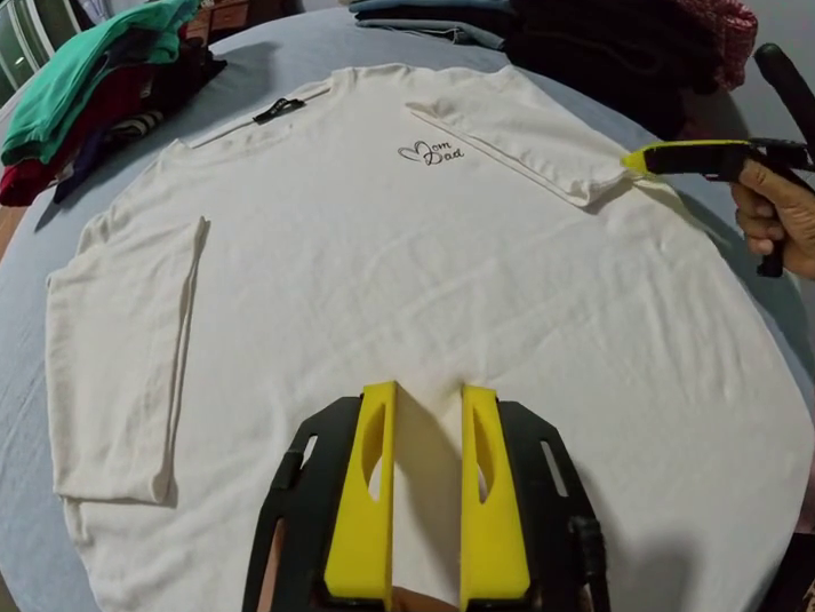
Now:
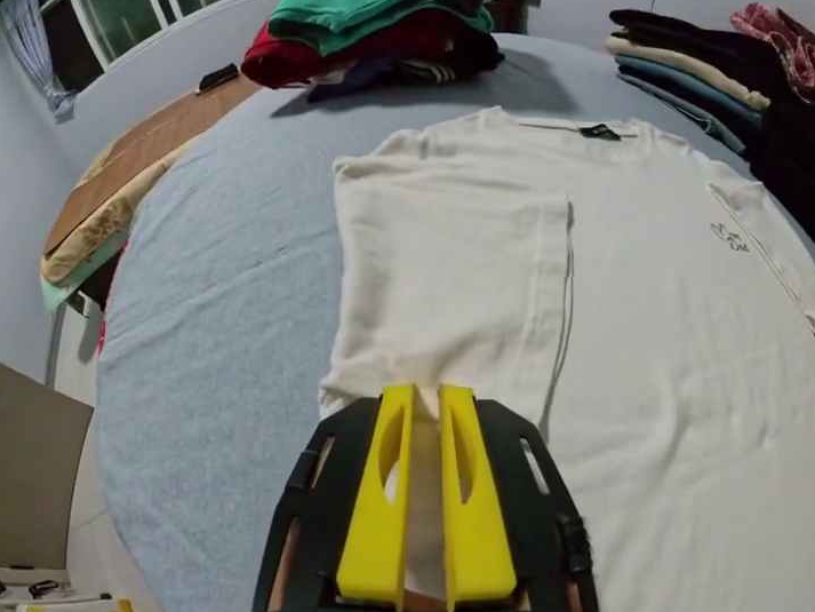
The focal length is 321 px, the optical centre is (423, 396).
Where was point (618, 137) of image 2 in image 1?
[303, 103]
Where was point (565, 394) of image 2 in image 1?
[178, 444]
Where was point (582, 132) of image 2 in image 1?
[257, 120]
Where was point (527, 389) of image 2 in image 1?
[150, 453]
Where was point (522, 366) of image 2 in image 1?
[144, 433]
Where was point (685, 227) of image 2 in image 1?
[352, 171]
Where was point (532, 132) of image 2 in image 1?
[201, 151]
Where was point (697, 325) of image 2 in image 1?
[335, 294]
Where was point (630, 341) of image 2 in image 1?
[237, 360]
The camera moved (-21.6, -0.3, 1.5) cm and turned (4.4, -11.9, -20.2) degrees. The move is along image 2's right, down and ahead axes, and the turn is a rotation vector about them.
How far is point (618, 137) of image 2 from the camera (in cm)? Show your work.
In image 1: (303, 103)
Lens distortion: too large to triangulate
Depth ≈ 29.1 cm
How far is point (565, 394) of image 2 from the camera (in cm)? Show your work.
In image 1: (178, 444)
Lens distortion: too large to triangulate
Depth ≈ 19.0 cm
